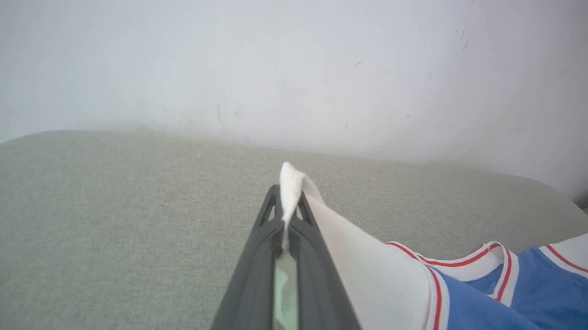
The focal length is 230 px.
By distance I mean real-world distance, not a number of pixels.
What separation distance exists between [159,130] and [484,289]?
570 mm

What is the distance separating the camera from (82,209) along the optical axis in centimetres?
20.9

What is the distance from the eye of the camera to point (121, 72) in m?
0.378

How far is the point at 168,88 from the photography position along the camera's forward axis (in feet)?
1.332

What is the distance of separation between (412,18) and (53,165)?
52.4cm

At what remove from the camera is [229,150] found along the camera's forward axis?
12.77 inches

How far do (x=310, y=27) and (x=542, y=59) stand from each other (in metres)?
0.455

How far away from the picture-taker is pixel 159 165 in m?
0.273

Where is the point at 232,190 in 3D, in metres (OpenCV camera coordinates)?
(-0.070, 0.035, 0.264)

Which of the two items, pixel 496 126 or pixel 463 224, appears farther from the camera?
pixel 496 126

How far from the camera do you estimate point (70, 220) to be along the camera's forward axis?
199 millimetres

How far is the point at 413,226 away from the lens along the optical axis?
0.914 feet

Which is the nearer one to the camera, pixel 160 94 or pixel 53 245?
pixel 53 245

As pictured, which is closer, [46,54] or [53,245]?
[53,245]

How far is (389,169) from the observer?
0.370m

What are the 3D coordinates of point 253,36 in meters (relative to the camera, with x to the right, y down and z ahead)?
(-0.062, -0.197, 0.357)

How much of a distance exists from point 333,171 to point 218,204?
167mm

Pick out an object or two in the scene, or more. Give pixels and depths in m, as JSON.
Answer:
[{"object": "white wall", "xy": [294, 69], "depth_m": 0.399}]
